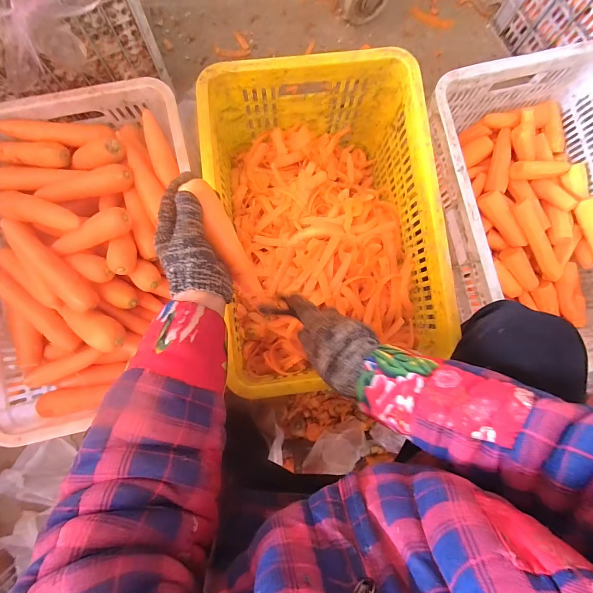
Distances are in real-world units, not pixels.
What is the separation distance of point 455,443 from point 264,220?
0.458m

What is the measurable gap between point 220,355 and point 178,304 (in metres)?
0.063

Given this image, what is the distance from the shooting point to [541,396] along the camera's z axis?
271mm

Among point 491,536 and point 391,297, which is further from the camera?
point 391,297

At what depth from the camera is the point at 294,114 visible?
60.9cm

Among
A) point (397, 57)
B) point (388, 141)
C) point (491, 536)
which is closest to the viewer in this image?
point (491, 536)

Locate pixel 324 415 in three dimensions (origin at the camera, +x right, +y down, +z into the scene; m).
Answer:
(0.069, 0.286, 0.754)

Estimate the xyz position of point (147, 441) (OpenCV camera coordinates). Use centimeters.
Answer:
(-11.5, 11.2, 24.2)

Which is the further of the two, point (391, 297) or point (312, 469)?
point (312, 469)

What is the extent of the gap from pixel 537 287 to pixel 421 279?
32.4cm

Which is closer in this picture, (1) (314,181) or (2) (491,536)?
(2) (491,536)

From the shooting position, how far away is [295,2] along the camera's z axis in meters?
0.826

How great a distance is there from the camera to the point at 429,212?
1.619ft

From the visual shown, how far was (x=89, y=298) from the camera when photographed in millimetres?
478

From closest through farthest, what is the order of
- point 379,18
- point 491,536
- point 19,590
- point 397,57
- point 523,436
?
1. point 491,536
2. point 19,590
3. point 523,436
4. point 397,57
5. point 379,18

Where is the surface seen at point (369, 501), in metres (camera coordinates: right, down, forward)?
(0.055, 0.154, 0.236)

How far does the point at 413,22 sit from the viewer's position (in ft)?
2.636

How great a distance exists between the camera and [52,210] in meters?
0.478

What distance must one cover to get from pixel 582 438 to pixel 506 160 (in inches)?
23.54

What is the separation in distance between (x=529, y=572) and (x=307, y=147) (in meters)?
0.672

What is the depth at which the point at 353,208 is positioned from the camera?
1.914ft

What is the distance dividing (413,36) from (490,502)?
1069 millimetres

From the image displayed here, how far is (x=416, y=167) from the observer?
51.8cm
